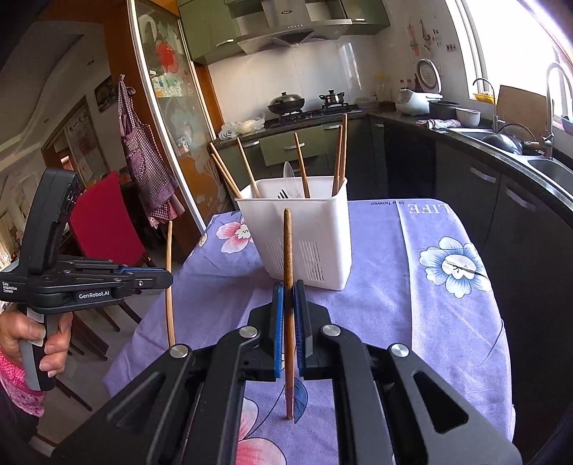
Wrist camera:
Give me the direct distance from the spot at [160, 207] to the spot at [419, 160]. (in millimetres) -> 1526 millimetres
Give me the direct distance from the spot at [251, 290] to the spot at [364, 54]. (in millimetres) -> 2390 millimetres
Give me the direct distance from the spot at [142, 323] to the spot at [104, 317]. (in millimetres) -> 1451 millimetres
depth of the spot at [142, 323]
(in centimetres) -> 34.0 centimetres
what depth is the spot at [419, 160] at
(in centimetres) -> 92.5 centimetres
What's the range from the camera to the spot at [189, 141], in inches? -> 52.2 inches
